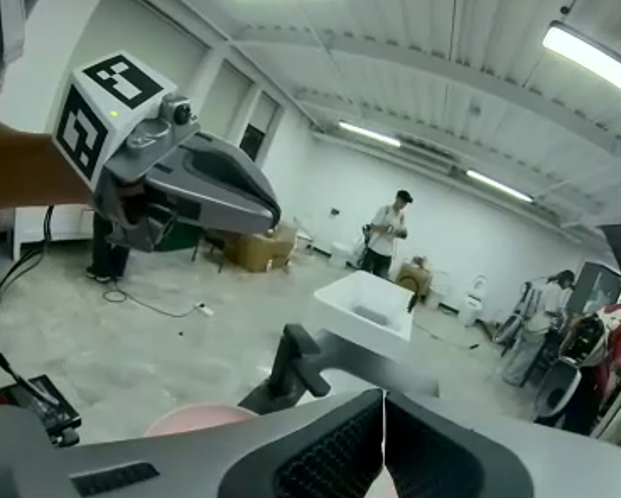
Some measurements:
Could you estimate how much farther the spot at pixel (532,112) is from the camera than the point at pixel (201,419)? I need it in feet. A rough figure will do. Just the number.
Answer:
4
What's the camera depth reading for the spot at pixel (383,53)? I need it in feet. A rough figure will do. Just the number.
Answer:
7
Range to the spot at pixel (572,211)? I need it in feet. A rough figure will do. Just the number.
Answer:
9
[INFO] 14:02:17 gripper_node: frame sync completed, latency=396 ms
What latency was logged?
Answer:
396 ms
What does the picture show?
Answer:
A wide-angle view from a gripper shows a white room with people standing around, cardboard boxes, a white open bin, and another gripper with black-and-white markers held up at the left.
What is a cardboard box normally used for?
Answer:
It is used for storing or shipping things.
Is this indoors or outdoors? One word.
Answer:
Indoors
